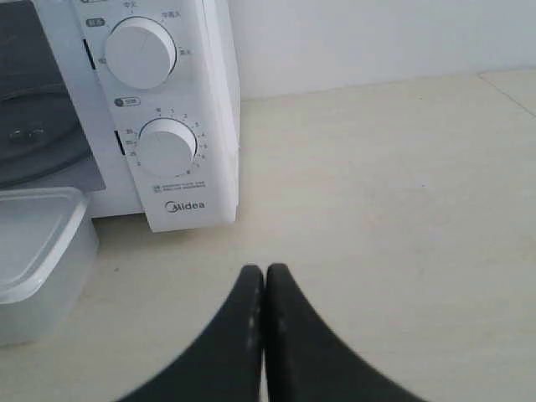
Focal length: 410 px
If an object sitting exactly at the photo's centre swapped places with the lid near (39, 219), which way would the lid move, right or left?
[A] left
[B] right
B
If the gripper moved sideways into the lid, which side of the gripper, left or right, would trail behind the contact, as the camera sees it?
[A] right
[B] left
A
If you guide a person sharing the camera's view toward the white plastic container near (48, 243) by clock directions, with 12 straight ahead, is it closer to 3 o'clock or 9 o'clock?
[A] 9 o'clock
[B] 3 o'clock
A
